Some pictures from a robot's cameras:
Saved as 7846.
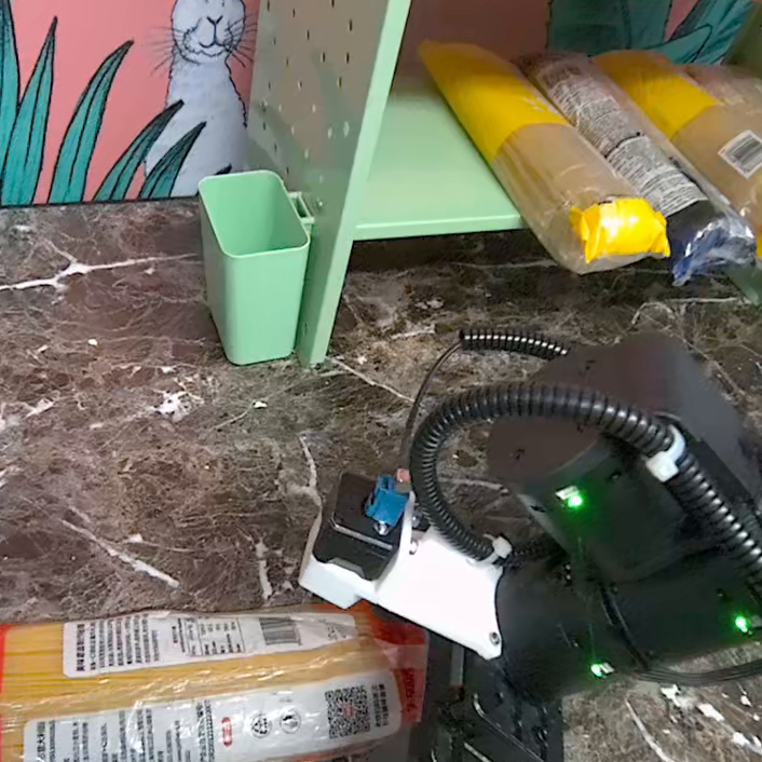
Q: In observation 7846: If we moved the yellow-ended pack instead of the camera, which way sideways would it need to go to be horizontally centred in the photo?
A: Left
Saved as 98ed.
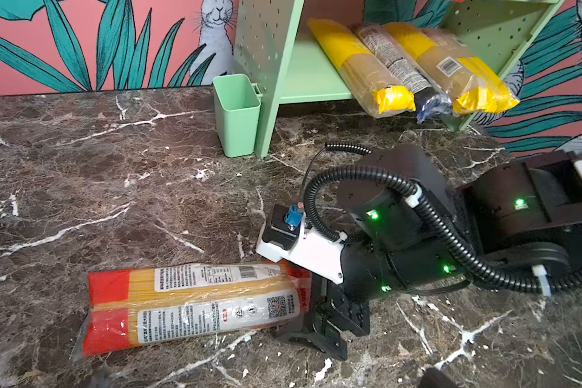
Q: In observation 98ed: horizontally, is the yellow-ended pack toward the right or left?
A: Right
